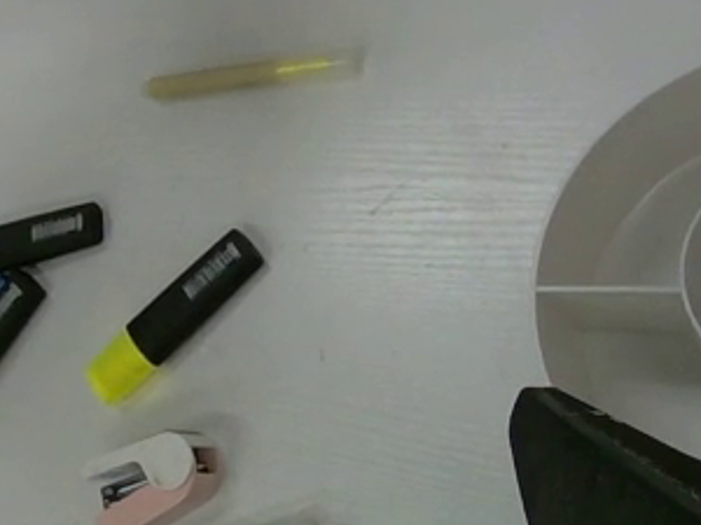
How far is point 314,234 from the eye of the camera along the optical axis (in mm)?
427

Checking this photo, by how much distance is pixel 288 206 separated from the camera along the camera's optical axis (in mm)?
436

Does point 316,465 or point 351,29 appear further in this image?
point 351,29

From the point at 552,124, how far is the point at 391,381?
0.13 meters

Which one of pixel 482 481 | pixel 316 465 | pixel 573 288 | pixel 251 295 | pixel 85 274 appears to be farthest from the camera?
pixel 85 274

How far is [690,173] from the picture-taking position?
1.108ft

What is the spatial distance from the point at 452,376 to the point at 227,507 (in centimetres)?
11.9

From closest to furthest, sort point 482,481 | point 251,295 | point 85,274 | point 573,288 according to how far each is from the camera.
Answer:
1. point 573,288
2. point 482,481
3. point 251,295
4. point 85,274

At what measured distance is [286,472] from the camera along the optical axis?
40.6 cm

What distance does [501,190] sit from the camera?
0.40m

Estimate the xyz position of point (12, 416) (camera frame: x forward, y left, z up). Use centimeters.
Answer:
(47.3, 18.0, -8.2)

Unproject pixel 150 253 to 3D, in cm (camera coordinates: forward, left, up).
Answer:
(46.1, 10.2, 0.5)

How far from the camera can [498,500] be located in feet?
1.21

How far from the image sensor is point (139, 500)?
0.41 m

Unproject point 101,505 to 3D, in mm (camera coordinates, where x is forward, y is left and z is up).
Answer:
(438, 122, -119)

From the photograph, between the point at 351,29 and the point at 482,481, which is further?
the point at 351,29

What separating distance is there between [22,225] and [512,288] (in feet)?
0.86

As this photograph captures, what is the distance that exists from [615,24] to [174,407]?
0.848 ft

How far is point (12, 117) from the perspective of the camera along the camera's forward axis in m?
0.52

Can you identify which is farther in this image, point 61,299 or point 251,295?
point 61,299

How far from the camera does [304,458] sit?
0.40 meters

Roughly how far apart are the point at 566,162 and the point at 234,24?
0.616 ft

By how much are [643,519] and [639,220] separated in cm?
23.1
